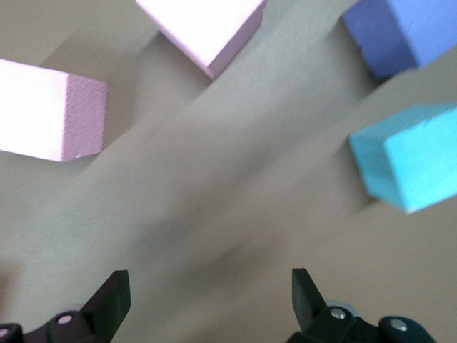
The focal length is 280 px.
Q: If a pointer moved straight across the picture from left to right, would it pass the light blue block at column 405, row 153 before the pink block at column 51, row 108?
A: no
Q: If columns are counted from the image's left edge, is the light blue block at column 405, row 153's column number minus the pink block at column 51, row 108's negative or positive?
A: positive
